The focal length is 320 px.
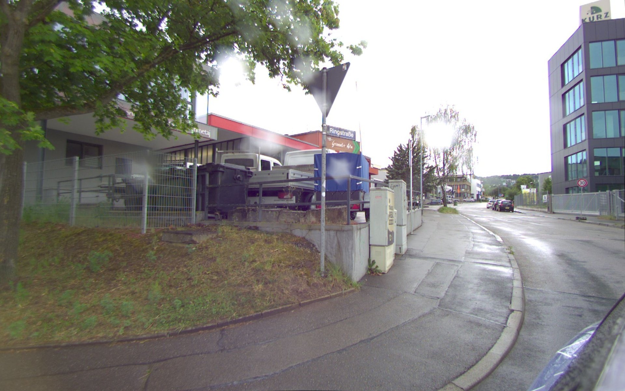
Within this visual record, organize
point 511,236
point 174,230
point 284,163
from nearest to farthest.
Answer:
point 174,230
point 284,163
point 511,236

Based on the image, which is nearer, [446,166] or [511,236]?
[511,236]

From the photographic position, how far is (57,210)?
24.9 feet

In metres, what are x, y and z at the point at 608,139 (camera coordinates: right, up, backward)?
(33.99, 5.62, -36.58)

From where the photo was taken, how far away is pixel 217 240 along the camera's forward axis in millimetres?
5384

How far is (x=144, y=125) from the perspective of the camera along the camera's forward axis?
8312 mm

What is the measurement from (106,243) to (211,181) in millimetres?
2230

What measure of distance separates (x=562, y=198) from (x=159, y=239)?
43.0 m

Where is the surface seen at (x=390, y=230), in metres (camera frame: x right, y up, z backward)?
(1.44, -0.64, -5.64)

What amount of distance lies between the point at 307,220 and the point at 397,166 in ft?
123

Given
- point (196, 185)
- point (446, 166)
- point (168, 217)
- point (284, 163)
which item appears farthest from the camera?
point (446, 166)

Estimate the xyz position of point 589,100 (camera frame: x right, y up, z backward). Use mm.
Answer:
(32765, 10259, -37619)

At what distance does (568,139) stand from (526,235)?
40.3m

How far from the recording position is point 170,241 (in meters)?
5.56

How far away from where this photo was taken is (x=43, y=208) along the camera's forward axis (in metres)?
8.14

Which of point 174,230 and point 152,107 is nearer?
point 174,230

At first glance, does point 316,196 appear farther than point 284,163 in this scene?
No

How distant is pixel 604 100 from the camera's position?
36.8 m

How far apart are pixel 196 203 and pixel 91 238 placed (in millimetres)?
2001

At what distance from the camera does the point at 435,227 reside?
14589mm

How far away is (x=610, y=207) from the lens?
27077 millimetres

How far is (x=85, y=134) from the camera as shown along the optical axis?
16428mm

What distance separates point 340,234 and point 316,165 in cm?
313
